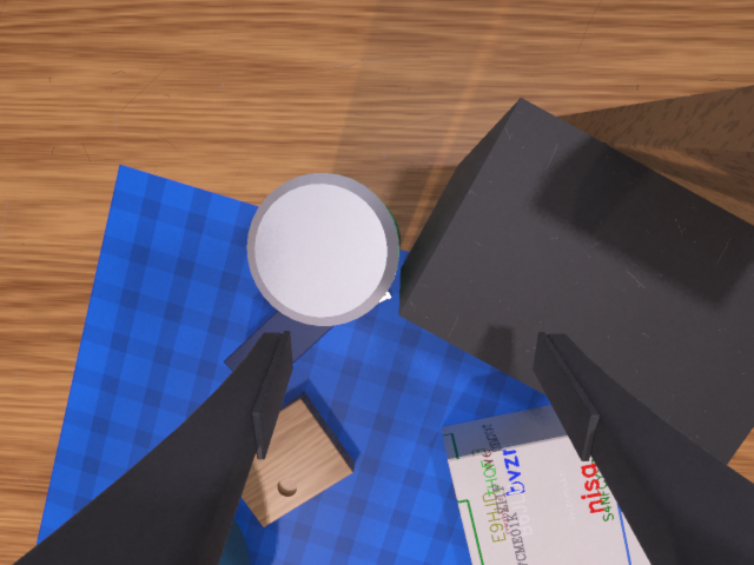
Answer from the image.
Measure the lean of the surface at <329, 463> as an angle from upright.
90 deg
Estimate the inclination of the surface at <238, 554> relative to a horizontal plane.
90 deg
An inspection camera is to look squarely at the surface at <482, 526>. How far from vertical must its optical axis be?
0 deg
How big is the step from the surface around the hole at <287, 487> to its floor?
0.004 m
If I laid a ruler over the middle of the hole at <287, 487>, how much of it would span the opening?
0.013 m
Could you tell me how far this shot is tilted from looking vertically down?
8 deg
